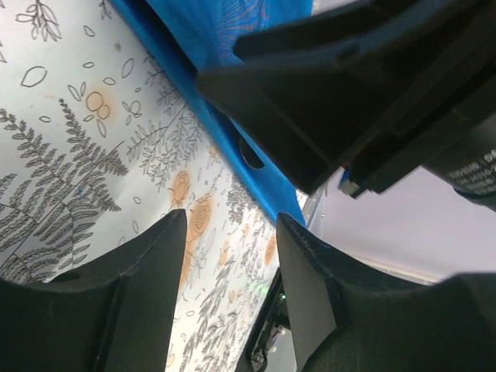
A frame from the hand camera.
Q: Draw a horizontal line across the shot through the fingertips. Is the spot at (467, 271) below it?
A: Yes.
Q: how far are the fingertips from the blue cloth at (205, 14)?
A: The blue cloth is located 112 millimetres from the end effector's fingertips.
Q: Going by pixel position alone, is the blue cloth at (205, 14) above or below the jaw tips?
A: The blue cloth at (205, 14) appears above the jaw tips in the image.
